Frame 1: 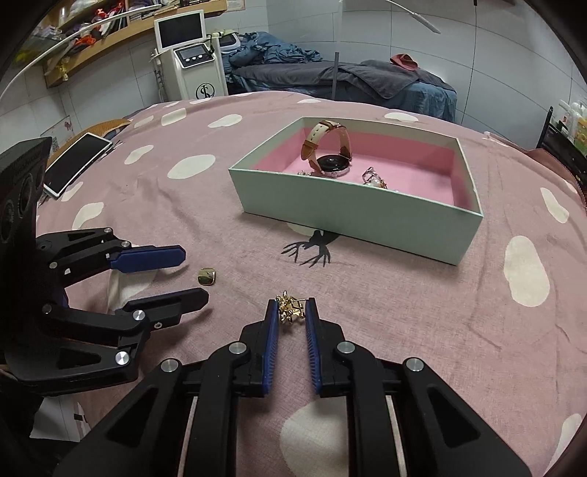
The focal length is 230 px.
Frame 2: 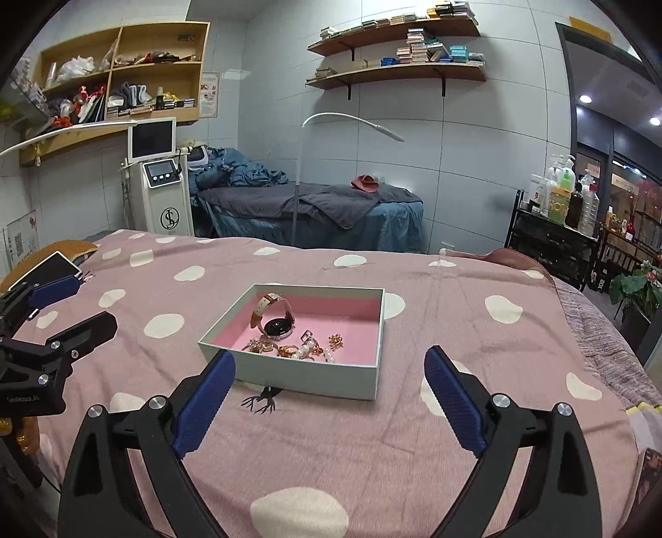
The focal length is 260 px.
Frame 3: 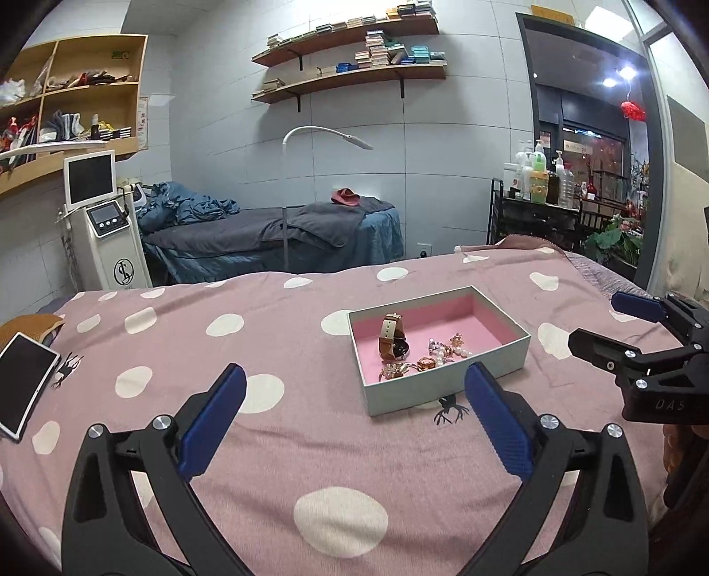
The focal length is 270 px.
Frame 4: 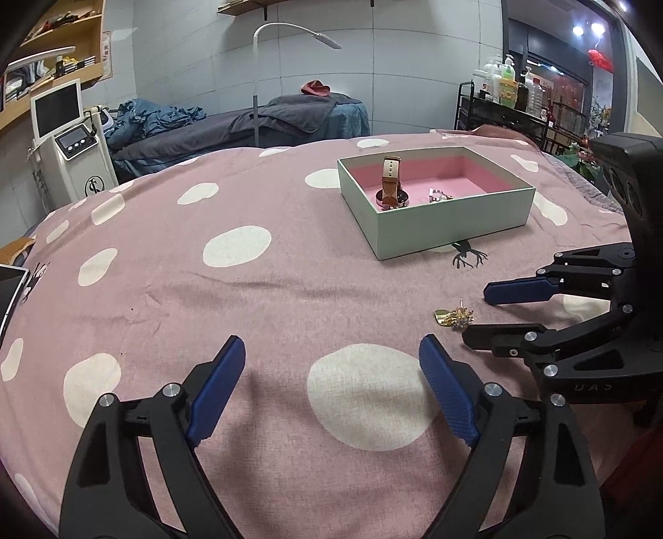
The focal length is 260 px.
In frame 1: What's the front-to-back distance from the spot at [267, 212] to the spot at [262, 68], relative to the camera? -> Approximately 39.3 inches.
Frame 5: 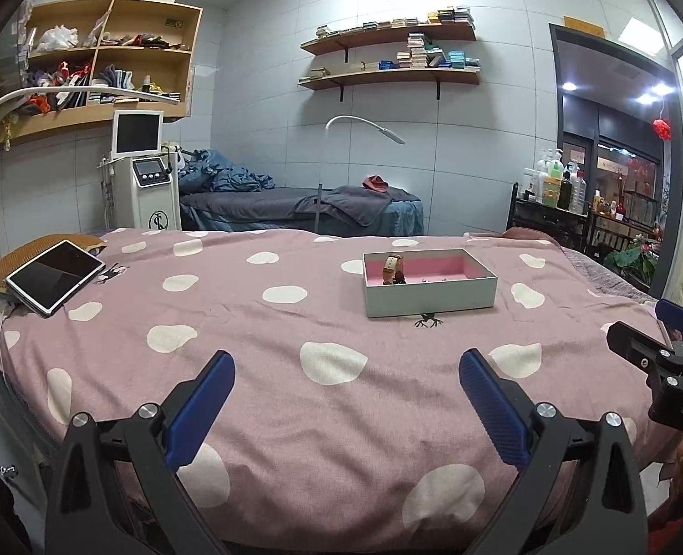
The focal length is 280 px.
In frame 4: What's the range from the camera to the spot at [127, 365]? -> 5.1 inches from the camera.
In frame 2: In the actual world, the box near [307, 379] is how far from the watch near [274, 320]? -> It comes to 5.6 inches.
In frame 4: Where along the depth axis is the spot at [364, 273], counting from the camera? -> 8.0 inches.
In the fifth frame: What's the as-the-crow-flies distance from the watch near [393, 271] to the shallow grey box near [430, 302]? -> Looks like 3.5 inches.
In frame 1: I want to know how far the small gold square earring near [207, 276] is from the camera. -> Roughly 6.2 inches.
